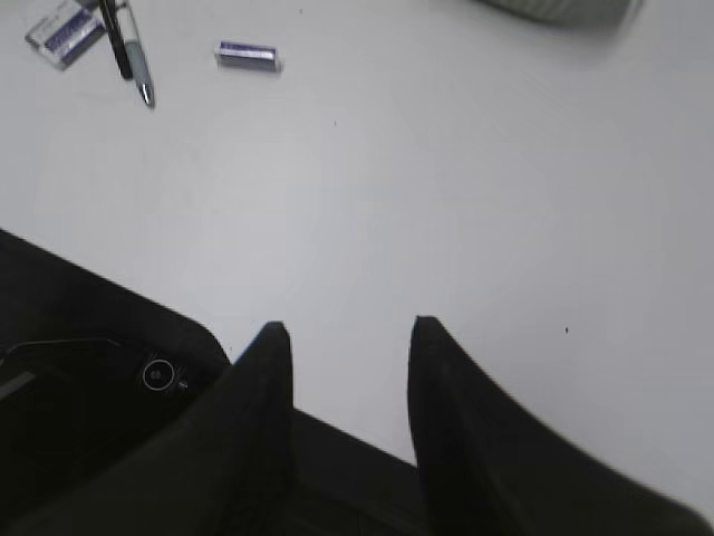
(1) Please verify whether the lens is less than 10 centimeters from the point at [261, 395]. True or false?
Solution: true
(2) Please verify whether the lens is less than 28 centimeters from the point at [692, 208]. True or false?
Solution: false
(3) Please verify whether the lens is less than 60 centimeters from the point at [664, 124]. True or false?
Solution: true
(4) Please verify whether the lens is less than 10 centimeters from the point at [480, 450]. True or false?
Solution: true
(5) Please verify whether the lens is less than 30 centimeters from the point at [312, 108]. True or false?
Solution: false
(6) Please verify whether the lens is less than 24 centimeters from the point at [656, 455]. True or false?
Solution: false
